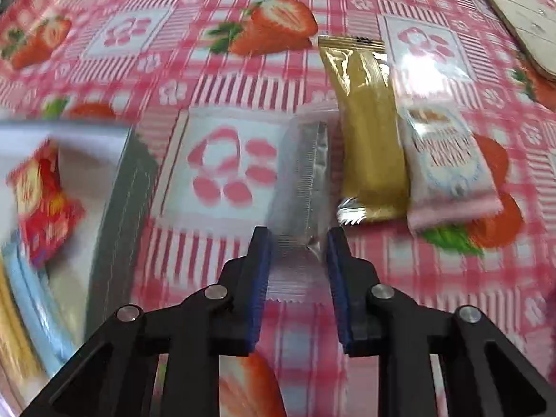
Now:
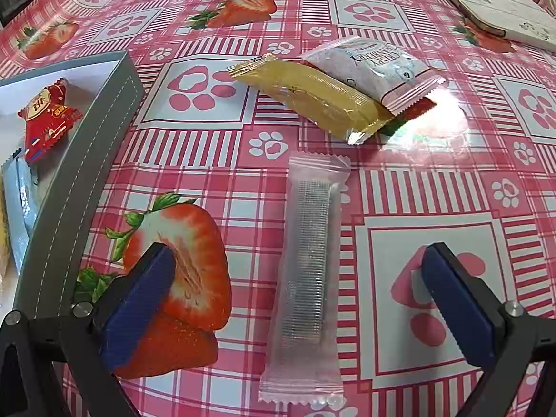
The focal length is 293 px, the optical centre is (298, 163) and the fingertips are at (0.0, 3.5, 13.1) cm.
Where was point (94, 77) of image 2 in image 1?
[91, 142]
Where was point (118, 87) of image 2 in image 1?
[129, 179]
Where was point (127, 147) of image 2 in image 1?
[148, 250]
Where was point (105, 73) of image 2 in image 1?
[104, 145]
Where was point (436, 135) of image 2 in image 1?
[490, 246]
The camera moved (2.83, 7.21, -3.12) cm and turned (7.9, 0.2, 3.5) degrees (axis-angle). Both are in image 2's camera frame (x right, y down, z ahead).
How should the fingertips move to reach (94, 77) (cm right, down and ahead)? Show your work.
In image 1: (91, 142)
Lens distortion: too large to triangulate
Depth: about 15.5 cm
Right of the camera: about -13.7 cm
Down from the camera: about -5.7 cm
Offset = (right, down, depth) - fingertips = (-13.7, -5.7, 15.5) - (0.0, 3.5, 13.1) = (-13.7, -9.2, 2.4) cm
Would the fingertips close on that exact spot? no
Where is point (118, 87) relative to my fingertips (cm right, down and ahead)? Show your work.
In image 1: (129, 179)
Lens distortion: too large to triangulate
Depth: about 13.8 cm
Right of the camera: about -10.1 cm
Down from the camera: about -4.3 cm
Offset = (right, down, depth) - fingertips = (-10.1, -4.3, 13.8) - (0.0, 3.5, 13.1) = (-10.1, -7.8, 0.7) cm
Would the fingertips close on that exact spot? no
